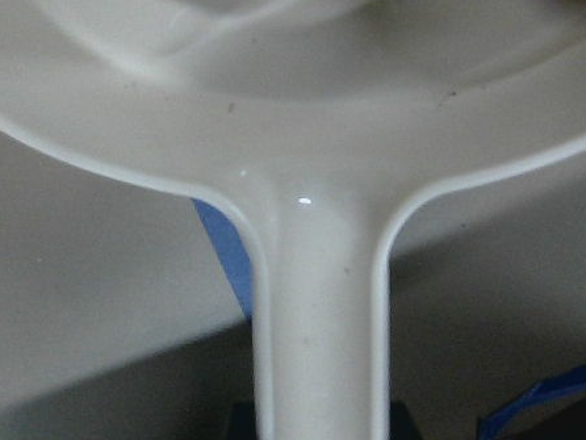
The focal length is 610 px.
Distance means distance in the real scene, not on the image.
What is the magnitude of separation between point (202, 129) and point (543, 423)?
0.160 metres

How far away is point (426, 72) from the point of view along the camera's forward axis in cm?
17.7

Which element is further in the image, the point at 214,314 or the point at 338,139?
the point at 214,314

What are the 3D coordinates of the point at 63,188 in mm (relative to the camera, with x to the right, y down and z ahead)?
(-76, -10, 200)

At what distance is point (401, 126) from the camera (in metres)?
0.165

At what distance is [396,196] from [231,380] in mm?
116

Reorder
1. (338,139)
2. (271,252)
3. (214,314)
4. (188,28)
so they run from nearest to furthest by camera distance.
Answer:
(271,252) → (338,139) → (188,28) → (214,314)

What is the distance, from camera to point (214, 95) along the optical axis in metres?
0.187

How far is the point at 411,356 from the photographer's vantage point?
216 millimetres

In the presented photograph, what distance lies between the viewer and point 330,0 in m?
0.187

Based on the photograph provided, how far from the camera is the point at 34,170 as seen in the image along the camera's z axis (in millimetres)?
198

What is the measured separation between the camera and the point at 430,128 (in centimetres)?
16.1

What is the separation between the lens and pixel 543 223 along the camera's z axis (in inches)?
7.90

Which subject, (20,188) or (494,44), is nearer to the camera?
(494,44)

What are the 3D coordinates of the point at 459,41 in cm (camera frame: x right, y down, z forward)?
(4.8, -5.1, 17.7)

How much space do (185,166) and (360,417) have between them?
0.069m

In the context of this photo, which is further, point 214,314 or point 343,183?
point 214,314

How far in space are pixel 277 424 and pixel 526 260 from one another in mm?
112

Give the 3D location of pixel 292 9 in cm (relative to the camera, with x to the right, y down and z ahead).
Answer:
(0.0, -6.4, 18.7)

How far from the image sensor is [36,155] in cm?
19.7

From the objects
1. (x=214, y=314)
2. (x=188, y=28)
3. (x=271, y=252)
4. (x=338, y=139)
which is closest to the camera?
(x=271, y=252)

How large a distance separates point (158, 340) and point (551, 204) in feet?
0.462
